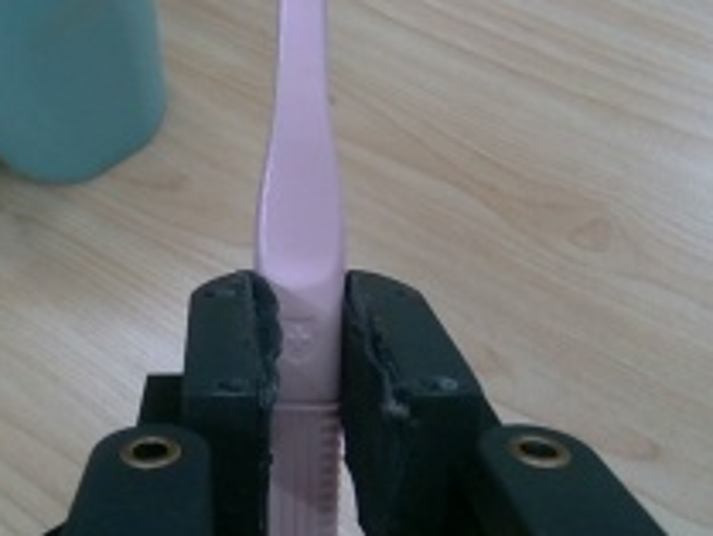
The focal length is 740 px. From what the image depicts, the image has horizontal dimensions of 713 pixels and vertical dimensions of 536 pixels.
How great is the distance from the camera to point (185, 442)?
0.068m

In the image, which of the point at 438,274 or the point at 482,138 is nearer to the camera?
the point at 438,274

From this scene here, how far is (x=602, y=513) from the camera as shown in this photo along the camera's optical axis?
0.208 feet

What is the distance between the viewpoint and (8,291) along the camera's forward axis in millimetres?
242

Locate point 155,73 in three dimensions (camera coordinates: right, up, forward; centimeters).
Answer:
(-7.2, 6.9, 25.9)

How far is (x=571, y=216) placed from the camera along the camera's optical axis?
263 millimetres

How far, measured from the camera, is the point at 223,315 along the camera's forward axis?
8.5 cm

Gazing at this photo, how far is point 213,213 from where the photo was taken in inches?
10.23

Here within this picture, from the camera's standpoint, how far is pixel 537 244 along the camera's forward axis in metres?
0.257

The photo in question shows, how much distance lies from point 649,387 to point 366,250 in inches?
3.72

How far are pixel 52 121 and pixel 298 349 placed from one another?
0.178m

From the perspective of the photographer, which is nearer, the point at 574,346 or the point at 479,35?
the point at 574,346

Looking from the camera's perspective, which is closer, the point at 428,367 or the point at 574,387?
the point at 428,367

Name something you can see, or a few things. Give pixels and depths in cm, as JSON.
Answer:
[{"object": "teal mug", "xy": [11, 18], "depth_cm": 19.3}]

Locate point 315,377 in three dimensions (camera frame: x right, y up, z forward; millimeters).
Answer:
(-5, -14, 93)

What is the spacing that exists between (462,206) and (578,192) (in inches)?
1.54

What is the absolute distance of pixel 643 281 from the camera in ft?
0.823

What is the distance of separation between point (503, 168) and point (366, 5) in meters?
0.097
